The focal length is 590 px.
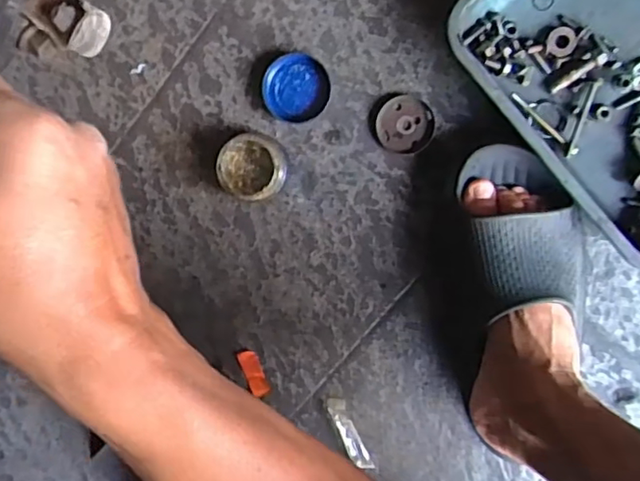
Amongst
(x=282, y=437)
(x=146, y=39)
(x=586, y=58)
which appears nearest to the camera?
(x=282, y=437)

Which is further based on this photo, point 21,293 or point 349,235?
point 349,235

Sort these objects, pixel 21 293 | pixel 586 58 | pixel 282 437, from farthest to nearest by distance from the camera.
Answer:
pixel 586 58, pixel 282 437, pixel 21 293

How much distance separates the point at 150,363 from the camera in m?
0.224

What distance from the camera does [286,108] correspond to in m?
0.538

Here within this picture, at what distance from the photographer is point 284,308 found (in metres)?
0.562

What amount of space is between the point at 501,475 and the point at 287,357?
0.225m

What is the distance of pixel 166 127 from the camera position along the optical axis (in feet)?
1.834

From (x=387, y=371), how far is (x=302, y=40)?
0.314 meters

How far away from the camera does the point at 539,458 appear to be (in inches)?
17.13

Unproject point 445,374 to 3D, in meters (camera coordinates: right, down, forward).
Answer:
(0.115, 0.123, 0.543)

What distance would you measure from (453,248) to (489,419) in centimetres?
14.4

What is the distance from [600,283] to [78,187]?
454 mm

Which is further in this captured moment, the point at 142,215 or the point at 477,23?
the point at 142,215

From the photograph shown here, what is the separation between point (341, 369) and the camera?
1.838ft

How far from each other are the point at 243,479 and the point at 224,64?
1.351 feet

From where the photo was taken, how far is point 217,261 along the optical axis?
1.858 ft

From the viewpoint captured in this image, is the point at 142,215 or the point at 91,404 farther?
the point at 142,215

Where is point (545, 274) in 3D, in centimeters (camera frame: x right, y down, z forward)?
(17.6, 2.6, 46.3)

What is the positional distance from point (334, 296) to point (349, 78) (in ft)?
0.655

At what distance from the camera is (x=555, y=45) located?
50.3 cm

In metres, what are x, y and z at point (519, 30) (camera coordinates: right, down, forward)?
(0.169, -0.178, 0.504)

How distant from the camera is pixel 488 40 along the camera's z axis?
1.646 ft
